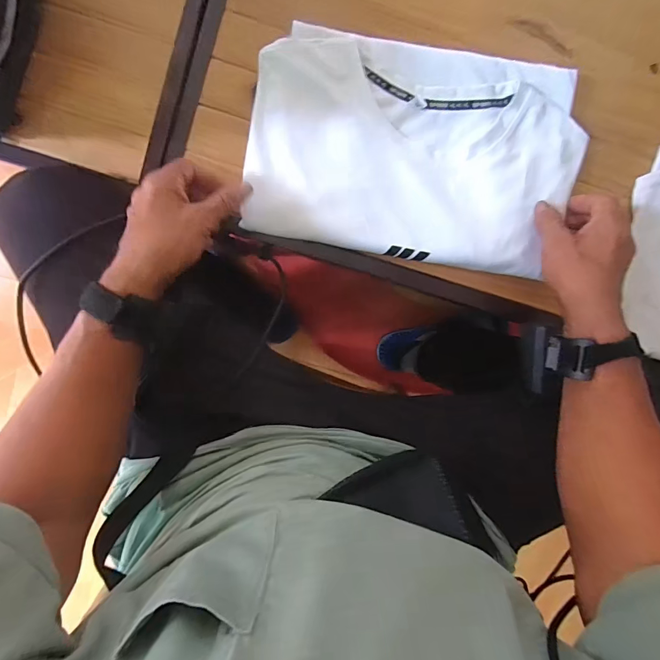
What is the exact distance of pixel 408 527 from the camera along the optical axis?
288 millimetres

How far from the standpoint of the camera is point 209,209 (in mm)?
350

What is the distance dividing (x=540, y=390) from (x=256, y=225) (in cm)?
33.4

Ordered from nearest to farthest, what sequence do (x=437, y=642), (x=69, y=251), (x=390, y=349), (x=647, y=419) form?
1. (x=437, y=642)
2. (x=647, y=419)
3. (x=69, y=251)
4. (x=390, y=349)

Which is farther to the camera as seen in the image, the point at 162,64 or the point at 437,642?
the point at 162,64

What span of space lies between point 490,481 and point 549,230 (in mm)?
272

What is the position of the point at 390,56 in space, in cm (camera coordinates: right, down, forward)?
(6.3, -28.5, 41.3)

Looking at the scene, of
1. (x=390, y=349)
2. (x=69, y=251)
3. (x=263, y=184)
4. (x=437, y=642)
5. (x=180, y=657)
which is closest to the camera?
(x=180, y=657)

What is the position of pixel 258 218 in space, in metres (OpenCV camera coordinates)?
(-0.075, -0.117, 0.414)

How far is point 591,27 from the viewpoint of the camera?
0.471m

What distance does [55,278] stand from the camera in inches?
14.66

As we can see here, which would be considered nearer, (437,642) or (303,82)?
(437,642)

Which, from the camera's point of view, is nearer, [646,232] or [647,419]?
[647,419]

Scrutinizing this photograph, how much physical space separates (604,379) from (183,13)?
0.541 meters

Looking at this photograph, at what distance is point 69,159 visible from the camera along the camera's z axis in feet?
1.374

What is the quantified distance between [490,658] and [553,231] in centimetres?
33.8

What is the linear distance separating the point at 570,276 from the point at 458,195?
0.457 feet

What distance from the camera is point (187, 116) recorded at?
42.4 centimetres

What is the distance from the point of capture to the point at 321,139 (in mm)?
411

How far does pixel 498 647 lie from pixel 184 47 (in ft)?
1.897

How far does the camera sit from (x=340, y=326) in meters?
0.798

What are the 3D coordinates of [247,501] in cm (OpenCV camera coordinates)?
(-6.8, 14.0, 32.3)

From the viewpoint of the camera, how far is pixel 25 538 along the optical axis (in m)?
0.236
